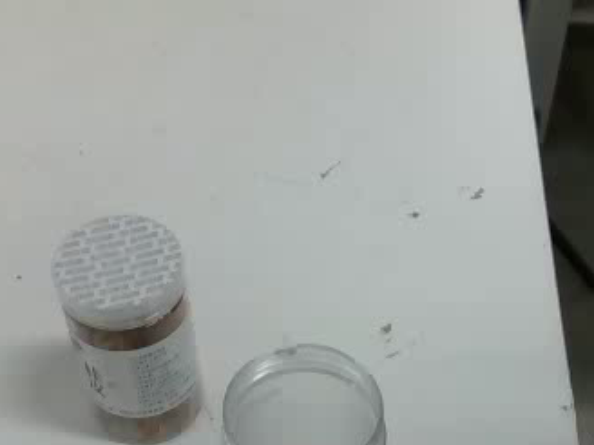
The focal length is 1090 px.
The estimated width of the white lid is 6 cm.
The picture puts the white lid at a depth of 53 cm.
